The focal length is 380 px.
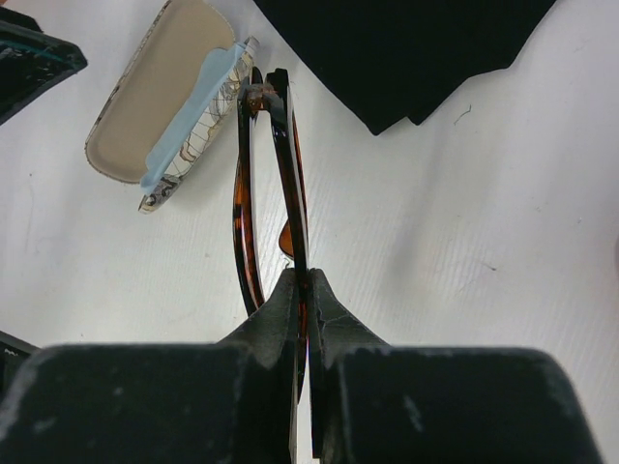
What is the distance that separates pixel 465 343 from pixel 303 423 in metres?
0.225

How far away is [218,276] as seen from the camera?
1.069ft

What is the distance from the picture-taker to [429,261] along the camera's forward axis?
27.8 centimetres

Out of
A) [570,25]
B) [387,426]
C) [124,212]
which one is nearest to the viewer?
[387,426]

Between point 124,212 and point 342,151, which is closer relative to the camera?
point 342,151

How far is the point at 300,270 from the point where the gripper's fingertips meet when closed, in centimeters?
2.7

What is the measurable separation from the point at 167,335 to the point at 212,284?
68 mm

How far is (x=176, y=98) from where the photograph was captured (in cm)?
31.6

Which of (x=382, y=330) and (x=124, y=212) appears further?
(x=124, y=212)

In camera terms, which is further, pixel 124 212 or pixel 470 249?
pixel 124 212

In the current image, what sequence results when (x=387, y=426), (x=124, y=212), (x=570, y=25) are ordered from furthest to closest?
(x=124, y=212)
(x=570, y=25)
(x=387, y=426)

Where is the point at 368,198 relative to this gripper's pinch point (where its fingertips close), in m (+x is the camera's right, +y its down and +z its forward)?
(0.046, -0.043, 0.138)

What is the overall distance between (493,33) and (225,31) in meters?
0.194

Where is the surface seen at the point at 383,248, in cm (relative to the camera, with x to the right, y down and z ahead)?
(5.6, 1.2, 28.6)

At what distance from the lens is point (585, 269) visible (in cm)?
25.1

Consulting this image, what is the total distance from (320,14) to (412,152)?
0.120 meters

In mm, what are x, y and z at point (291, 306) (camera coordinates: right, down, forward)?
(-5, 20, 102)

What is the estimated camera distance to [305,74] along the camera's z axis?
0.295 m

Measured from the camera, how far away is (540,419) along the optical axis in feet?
0.101

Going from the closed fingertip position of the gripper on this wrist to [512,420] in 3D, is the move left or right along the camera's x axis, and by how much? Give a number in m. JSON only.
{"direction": "right", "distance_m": 0.018}

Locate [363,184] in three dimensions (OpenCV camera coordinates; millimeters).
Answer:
(41, -37, 287)

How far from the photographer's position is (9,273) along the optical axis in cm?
39.3

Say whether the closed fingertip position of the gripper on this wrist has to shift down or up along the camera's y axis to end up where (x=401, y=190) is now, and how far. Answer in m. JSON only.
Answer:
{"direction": "up", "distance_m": 0.048}

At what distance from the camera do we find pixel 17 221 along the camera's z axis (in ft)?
1.265

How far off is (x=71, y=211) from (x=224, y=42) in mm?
221

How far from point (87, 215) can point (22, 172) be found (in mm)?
91

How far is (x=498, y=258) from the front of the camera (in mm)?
265
